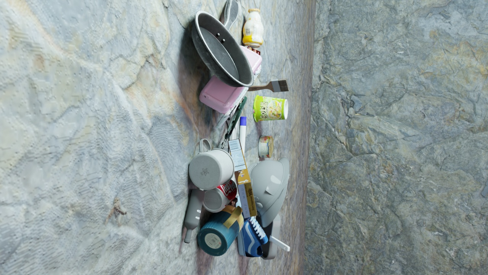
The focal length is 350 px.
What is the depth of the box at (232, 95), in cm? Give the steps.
Opposite edges: (254, 49), (216, 128)
True span across the line of sight ≈ 21.2 cm
Apparent span = √((254 − 216)² + (128 − 49)²) = 88 px
Distance from the camera = focal length × true span / apparent span = 350 × 21.2 / 88 = 84.3 cm
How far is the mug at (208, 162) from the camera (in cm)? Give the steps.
Opposite edges: (224, 149), (200, 189)
True span across the line of sight ≈ 10.1 cm
Apparent span = √((224 − 200)² + (189 − 149)²) = 47 px
Distance from the camera = focal length × true span / apparent span = 350 × 10.1 / 47 = 75.2 cm
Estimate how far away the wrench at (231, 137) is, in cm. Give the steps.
Opposite edges: (239, 115), (233, 181)
True span across the line of sight ≈ 18.6 cm
Apparent span = √((239 − 233)² + (181 − 115)²) = 66 px
Distance from the camera = focal length × true span / apparent span = 350 × 18.6 / 66 = 98.6 cm
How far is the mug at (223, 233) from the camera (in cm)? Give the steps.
Opposite edges: (239, 206), (206, 253)
True span across the line of sight ≈ 13.8 cm
Apparent span = √((239 − 206)² + (253 − 206)²) = 57 px
Distance from the camera = focal length × true span / apparent span = 350 × 13.8 / 57 = 84.7 cm
